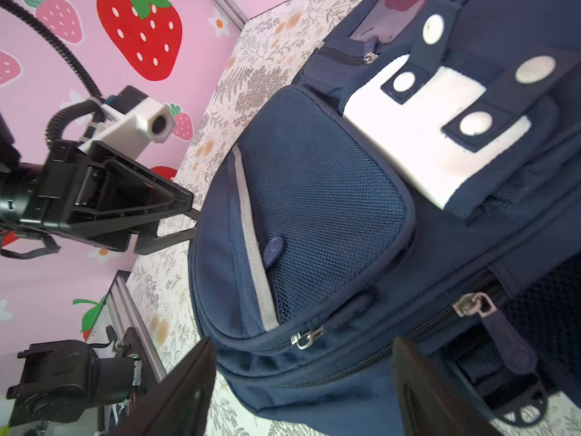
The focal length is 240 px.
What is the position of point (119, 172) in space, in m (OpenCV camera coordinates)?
(-0.137, -0.035, 0.205)

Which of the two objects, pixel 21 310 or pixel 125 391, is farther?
pixel 21 310

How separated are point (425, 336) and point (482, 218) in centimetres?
5.9

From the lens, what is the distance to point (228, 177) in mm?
241

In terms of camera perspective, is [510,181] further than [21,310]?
No

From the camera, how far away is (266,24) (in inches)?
22.70

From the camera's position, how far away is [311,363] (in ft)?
0.44

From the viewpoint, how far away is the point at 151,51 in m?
0.60

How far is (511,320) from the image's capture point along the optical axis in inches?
4.31

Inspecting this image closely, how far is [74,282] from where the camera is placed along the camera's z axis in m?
0.62

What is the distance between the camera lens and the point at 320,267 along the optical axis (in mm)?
140

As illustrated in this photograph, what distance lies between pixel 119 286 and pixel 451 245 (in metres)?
0.74

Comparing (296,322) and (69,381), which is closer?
(296,322)

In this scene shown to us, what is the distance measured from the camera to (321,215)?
0.16 m

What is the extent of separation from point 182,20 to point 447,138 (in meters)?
0.74

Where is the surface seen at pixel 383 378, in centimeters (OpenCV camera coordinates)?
(4.7, 7.5, 12.1)

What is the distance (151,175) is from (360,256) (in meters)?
0.17

